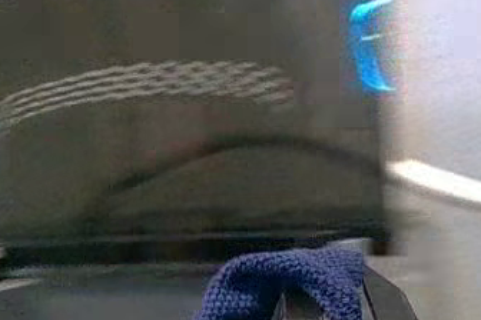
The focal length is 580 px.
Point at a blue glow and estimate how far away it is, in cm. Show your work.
Position in the image: (364, 12)
Edge pixels: (370, 0), (371, 89)
Size in the image = sqrt((371 - 370)**2 + (89 - 0)**2) = 89 px
Physical size ~ 6.3 cm
Depth = focal length * physical size / size in the image = 580 * 6.3 / 89 = 41.1 cm
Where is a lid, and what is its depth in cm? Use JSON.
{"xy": [135, 67], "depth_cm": 46.8}
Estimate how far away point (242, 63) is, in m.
0.445
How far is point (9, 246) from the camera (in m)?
0.508
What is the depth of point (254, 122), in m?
0.454
